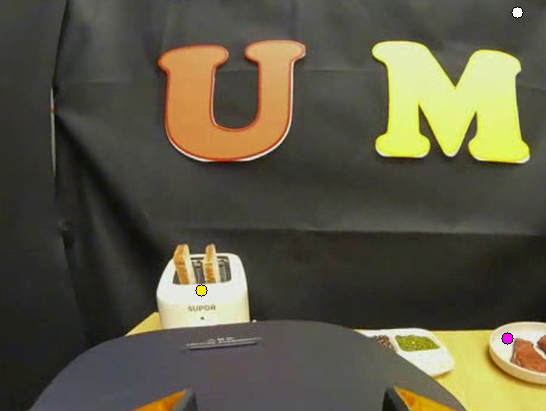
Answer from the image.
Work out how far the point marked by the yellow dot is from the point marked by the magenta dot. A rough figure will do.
53 centimetres
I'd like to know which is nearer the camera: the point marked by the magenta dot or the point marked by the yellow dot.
The point marked by the yellow dot
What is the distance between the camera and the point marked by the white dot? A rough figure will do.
67 centimetres
